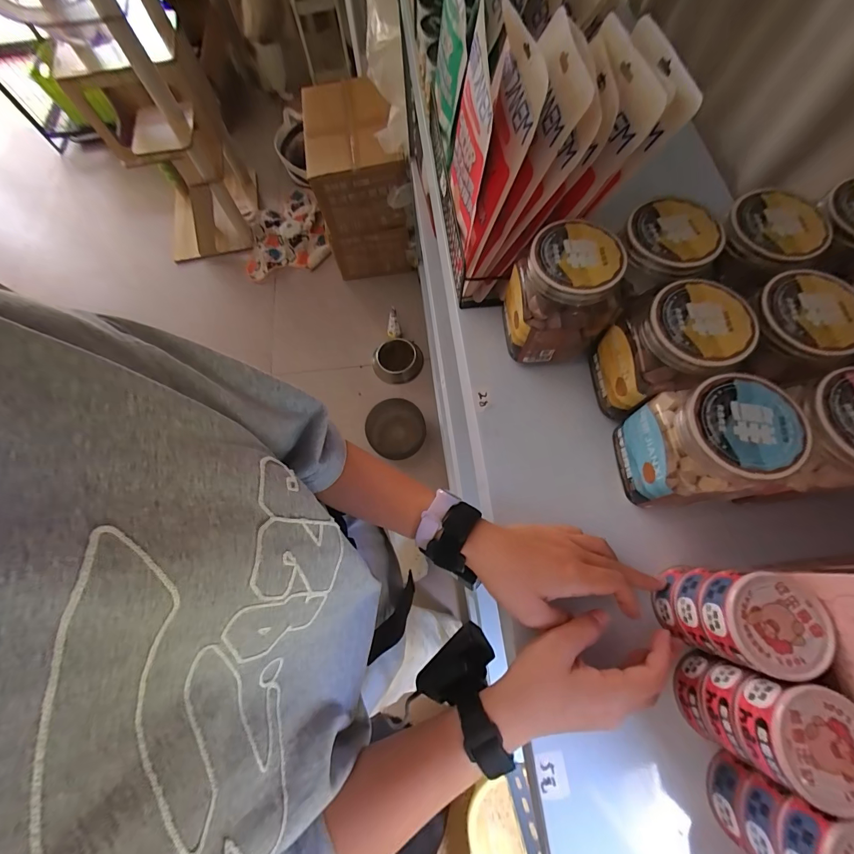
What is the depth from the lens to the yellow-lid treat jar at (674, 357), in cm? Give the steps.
Opposite edges: (592, 379), (752, 308)
Actual span parallel to the image plane ≈ 16.6 cm
Span in the image = √((752 − 592)² + (379 − 308)²) = 175 px
Focal length ≈ 360 px
Depth = focal length × actual span / span in the image = 360 × 16.6 / 175 = 34.1 cm
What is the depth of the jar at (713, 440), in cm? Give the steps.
Opposite edges: (615, 456), (809, 423)
Actual span parallel to the image plane ≈ 16.7 cm
Span in the image = √((809 − 615)² + (456 − 423)²) = 197 px
Depth = focal length × actual span / span in the image = 360 × 16.7 / 197 = 30.5 cm
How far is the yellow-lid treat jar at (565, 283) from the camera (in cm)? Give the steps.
Opposite edges: (564, 220), (564, 361)
Actual span parallel to the image plane ≈ 14.1 cm
Span in the image = 361 − 220 = 141 px
Depth = focal length × actual span / span in the image = 360 × 14.1 / 141 = 36.0 cm
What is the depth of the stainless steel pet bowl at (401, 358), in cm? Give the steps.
Opposite edges: (373, 361), (424, 361)
Actual span parallel to the image plane ≈ 19.6 cm
Span in the image = 424 − 373 = 51 px
Depth = focal length × actual span / span in the image = 360 × 19.6 / 51 = 138.4 cm
